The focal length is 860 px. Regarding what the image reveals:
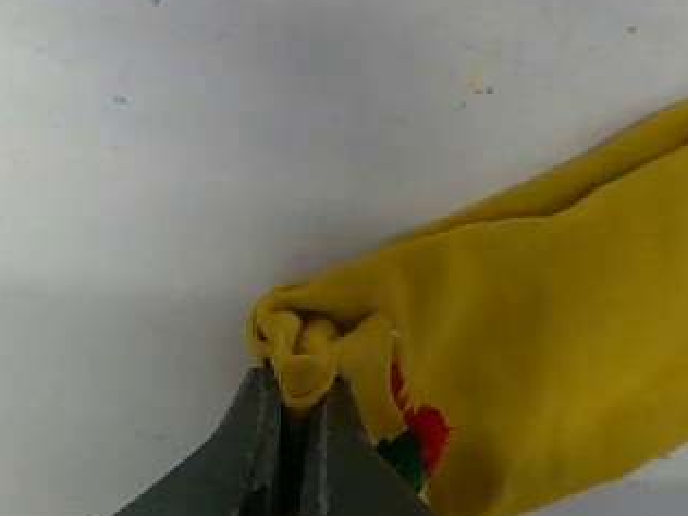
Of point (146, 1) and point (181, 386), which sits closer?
point (146, 1)

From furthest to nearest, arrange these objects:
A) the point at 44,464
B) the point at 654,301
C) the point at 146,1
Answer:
the point at 654,301
the point at 44,464
the point at 146,1

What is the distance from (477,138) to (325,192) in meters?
0.032

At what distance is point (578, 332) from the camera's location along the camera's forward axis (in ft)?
0.599

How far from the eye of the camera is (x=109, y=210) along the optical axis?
15.0 cm

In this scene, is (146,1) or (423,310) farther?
(423,310)

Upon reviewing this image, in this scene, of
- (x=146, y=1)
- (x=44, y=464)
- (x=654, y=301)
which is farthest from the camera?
(x=654, y=301)

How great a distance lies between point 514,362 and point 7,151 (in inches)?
4.25

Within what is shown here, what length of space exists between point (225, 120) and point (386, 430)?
0.063m

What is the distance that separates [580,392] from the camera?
0.189 m

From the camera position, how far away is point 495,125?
6.58 inches

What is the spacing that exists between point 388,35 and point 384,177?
0.086 ft

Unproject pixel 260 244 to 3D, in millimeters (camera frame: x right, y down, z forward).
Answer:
(-16, -2, 161)

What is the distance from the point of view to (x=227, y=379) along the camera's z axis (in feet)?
0.555

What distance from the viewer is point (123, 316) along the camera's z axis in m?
0.157

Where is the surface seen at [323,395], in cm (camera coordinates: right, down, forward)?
(-0.3, 2.1, 12.9)

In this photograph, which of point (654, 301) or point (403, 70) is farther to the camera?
point (654, 301)

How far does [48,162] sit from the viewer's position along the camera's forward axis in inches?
5.64

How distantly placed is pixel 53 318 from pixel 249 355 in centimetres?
3.8

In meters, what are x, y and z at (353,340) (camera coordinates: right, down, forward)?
(0.002, 0.015, 0.153)

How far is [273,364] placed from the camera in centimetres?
14.3

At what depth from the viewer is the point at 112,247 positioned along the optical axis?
0.152 metres
